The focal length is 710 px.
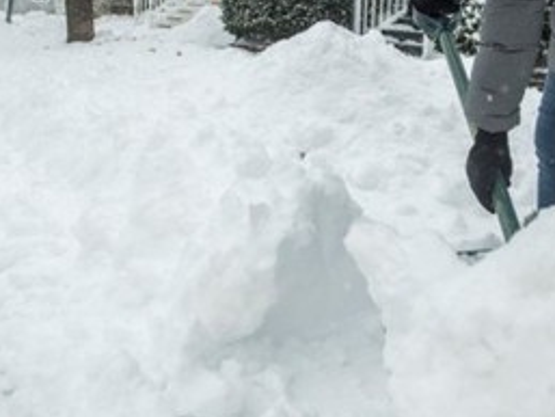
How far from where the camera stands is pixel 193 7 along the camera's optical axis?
60.5ft

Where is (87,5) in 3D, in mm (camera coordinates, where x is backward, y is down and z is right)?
(-11211, -3188, -2909)

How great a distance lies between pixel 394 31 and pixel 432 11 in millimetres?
7286

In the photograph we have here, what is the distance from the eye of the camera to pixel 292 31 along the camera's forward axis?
31.8ft

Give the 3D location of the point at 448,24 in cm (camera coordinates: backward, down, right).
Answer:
(-247, -67, 62)

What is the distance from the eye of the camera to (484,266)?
1.44m

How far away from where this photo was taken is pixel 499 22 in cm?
155

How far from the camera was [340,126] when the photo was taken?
406cm

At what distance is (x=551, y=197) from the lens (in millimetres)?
2238

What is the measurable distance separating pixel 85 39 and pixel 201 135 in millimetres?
8350

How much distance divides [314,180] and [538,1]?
103 centimetres

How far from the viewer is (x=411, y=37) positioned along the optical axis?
9.29 meters

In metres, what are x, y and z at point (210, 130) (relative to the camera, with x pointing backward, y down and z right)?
(-3.52, -0.39, -0.32)

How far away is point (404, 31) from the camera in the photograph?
30.5ft

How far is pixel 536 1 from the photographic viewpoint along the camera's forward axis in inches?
59.5
